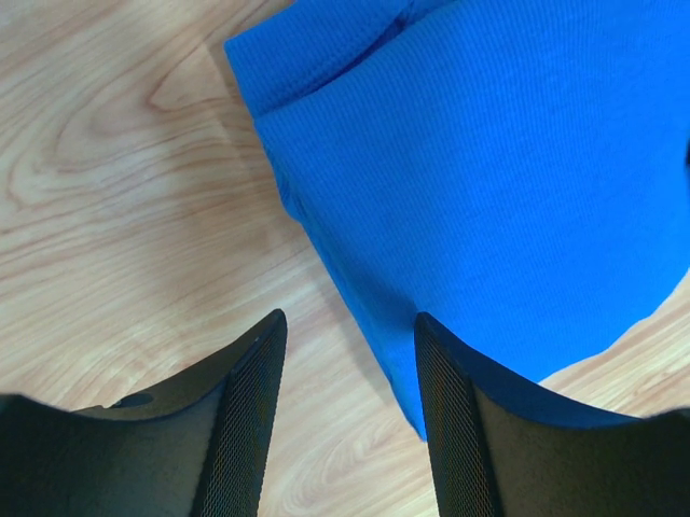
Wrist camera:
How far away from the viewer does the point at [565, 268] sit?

16.6 cm

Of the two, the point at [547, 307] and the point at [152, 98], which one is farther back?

the point at [547, 307]

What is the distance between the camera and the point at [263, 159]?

15.6 cm

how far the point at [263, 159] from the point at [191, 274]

5.4 cm

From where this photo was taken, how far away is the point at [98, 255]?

15.4 cm

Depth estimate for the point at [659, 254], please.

18.1 cm

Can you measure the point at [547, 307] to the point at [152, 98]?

16.5 cm

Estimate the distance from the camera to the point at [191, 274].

16.7 cm

